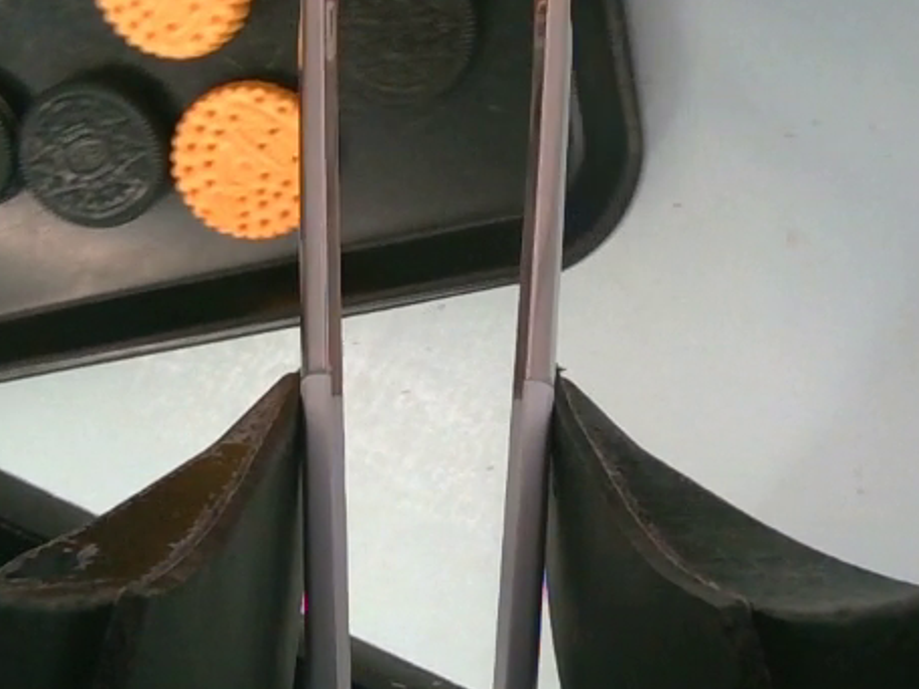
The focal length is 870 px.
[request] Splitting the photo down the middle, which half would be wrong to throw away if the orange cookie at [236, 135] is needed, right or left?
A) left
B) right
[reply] A
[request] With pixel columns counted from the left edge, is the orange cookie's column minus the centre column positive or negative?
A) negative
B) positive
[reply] A
